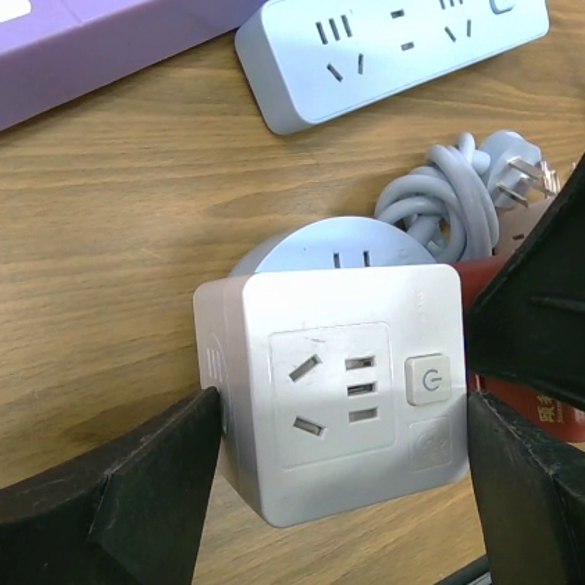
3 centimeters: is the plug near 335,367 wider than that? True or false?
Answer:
true
